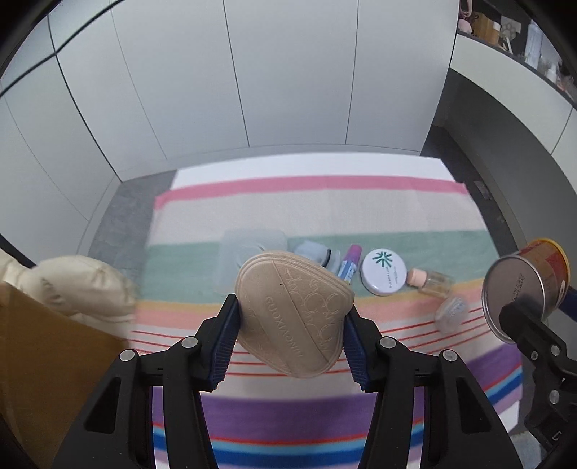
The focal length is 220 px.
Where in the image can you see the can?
(523,292)

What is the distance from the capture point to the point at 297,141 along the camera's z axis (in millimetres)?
971

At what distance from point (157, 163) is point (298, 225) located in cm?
112.7

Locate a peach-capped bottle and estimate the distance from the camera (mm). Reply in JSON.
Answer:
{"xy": [429, 280], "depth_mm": 225}

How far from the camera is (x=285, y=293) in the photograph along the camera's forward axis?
0.327 ft

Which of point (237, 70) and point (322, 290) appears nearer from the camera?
point (322, 290)

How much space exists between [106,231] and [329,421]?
4.179ft

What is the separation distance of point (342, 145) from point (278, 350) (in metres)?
1.063

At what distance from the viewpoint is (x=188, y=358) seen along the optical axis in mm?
66

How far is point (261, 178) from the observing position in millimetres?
344

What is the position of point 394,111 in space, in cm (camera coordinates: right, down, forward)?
(48.1, -59.3, 78.9)

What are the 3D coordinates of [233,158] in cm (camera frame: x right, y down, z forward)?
(-27.6, -43.0, 105.5)

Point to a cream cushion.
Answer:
(79, 285)

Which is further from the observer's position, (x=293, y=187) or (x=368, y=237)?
(x=293, y=187)

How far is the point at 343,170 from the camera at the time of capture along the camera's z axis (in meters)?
0.347

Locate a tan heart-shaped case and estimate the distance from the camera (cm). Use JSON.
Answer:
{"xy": [292, 310], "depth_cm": 10.0}

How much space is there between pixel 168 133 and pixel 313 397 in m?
1.151

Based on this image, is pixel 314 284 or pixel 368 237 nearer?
pixel 314 284

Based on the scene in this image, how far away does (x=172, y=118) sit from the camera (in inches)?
31.87

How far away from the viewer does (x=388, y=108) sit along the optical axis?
779 mm

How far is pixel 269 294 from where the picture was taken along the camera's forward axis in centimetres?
10.1

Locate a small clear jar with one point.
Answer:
[451, 310]

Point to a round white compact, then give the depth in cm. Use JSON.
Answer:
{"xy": [384, 271], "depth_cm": 23.8}
